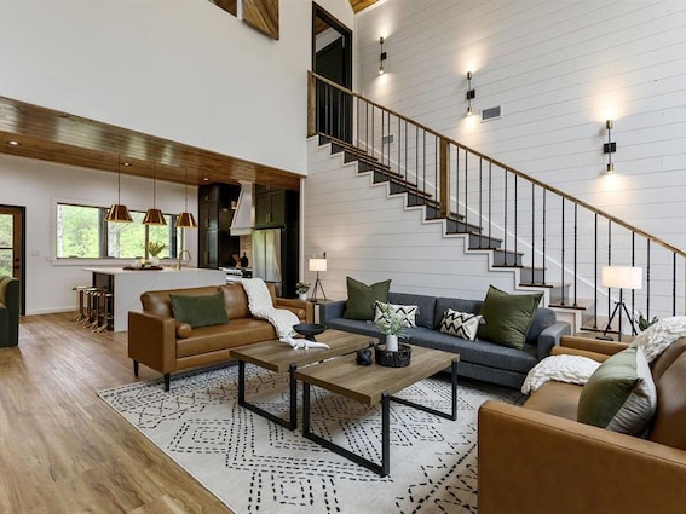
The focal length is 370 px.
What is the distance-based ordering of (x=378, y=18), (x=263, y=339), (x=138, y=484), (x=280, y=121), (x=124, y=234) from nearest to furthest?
(x=138, y=484), (x=263, y=339), (x=280, y=121), (x=378, y=18), (x=124, y=234)

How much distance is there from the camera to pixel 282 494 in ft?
6.27

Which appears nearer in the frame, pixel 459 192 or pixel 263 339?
pixel 263 339

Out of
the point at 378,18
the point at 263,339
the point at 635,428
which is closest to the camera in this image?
the point at 635,428

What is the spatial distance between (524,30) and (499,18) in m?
0.46

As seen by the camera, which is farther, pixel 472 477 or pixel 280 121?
pixel 280 121

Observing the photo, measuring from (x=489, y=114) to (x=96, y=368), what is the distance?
19.6 feet

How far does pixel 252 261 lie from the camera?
778 cm

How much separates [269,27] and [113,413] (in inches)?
210

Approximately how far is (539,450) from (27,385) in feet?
13.5

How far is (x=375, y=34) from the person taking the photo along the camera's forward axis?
22.7 feet

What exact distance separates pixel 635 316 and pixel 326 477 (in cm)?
400

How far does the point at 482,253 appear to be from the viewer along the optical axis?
14.4 ft

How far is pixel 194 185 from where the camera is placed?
9.28 m

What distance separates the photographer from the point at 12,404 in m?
2.86

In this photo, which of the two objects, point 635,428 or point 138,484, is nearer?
point 635,428

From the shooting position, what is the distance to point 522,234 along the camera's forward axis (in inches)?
206

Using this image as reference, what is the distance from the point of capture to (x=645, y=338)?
2.16 m

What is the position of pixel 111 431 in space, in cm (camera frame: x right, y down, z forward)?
(-161, 121, 250)

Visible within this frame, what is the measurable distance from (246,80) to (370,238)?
288cm

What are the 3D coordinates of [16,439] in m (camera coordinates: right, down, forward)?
(-2.16, 1.20, 2.33)

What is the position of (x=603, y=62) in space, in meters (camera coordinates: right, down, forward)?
(3.12, -2.35, 4.61)

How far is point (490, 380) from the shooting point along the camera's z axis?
3336 mm
